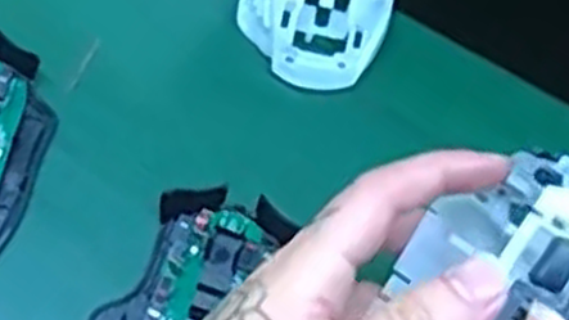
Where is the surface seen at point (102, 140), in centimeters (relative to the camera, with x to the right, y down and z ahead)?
(-7.6, -0.8, 41.0)

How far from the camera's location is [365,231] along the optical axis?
300 mm

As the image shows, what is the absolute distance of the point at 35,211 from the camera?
0.387 meters

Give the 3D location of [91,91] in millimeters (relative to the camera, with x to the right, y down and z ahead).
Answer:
(-83, -29, 419)

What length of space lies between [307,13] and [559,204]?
0.179 meters

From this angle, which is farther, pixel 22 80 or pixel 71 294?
pixel 22 80

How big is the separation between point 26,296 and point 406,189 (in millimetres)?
154

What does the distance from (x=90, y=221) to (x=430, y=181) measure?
14.8cm

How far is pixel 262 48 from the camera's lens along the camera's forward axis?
436mm

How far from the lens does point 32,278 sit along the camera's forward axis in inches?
14.65

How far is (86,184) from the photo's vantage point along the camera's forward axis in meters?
0.398

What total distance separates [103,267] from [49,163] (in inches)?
2.02

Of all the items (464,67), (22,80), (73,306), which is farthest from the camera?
(464,67)

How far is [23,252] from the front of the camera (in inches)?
14.87

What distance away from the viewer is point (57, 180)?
39.6 centimetres

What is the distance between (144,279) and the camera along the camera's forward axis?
0.378 m

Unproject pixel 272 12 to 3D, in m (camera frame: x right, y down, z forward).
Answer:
(-0.005, -0.065, 0.433)

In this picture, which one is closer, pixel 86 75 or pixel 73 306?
pixel 73 306

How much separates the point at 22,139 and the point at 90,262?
0.200ft

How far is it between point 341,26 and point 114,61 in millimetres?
102

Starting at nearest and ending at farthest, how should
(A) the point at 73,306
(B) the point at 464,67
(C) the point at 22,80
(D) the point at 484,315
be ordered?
(D) the point at 484,315
(A) the point at 73,306
(C) the point at 22,80
(B) the point at 464,67

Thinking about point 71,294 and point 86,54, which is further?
point 86,54

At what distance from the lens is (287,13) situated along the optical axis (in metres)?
0.431
